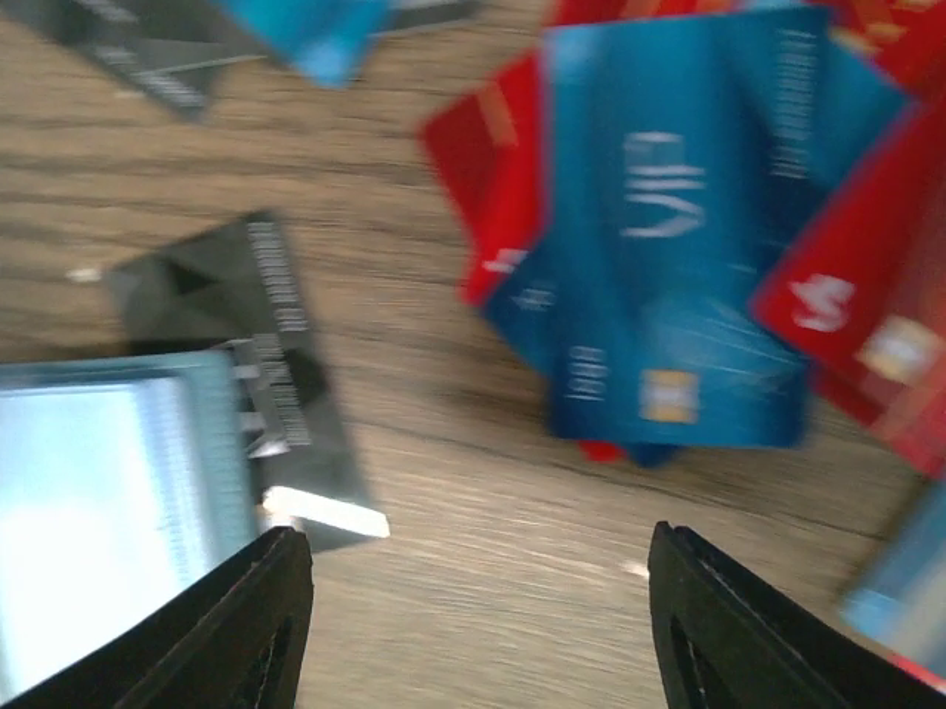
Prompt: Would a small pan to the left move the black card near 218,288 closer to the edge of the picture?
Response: no

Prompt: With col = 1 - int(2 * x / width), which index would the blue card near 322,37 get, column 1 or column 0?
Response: column 1

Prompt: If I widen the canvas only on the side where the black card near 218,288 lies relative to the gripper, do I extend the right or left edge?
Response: left

